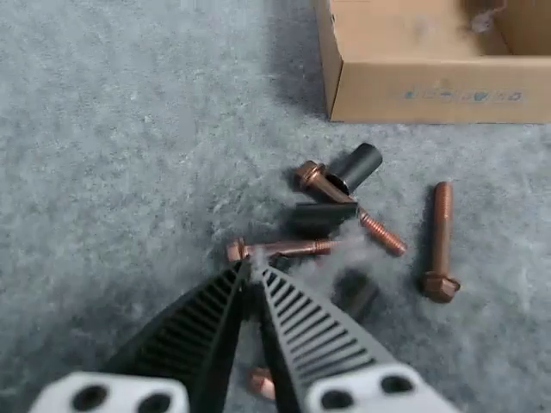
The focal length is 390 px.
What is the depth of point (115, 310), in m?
0.190
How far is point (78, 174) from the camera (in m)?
0.232
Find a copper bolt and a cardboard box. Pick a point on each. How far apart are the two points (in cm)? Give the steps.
Copper bolt: at (238, 249), depth ≈ 19.7 cm
Cardboard box: at (405, 60), depth ≈ 22.0 cm
Offset in the image plane ≈ 13.9 cm
Depth offset = 22.0 - 19.7 = 2.3 cm
Total distance = √(offset in the image plane² + depth offset²) = √(13.9² + 2.3²) = 14.1 cm
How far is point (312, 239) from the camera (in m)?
0.209
